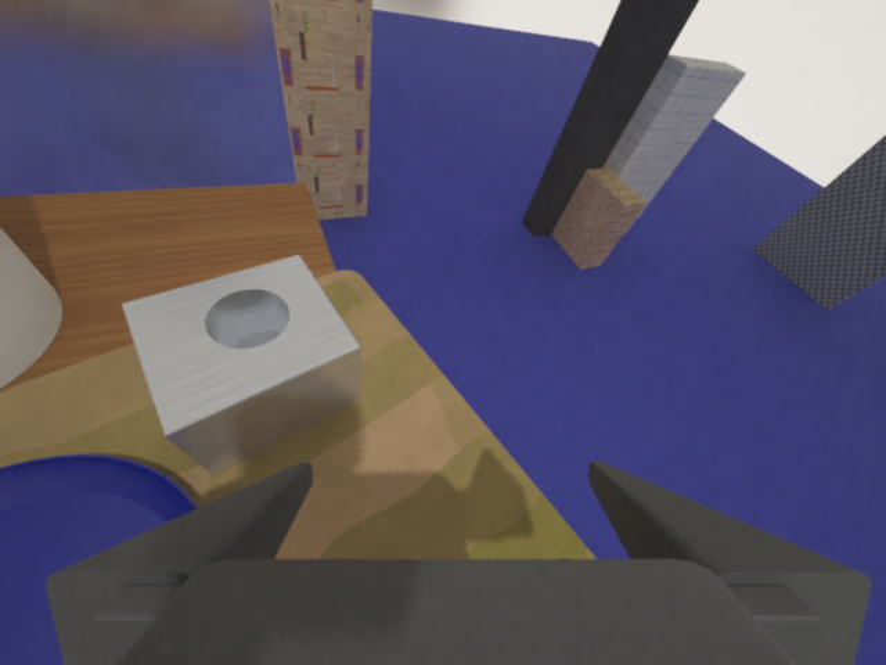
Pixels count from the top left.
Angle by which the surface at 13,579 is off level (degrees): 0 degrees
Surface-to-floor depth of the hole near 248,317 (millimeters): 36 mm
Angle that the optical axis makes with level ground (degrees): 52 degrees
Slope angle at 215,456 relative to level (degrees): 90 degrees
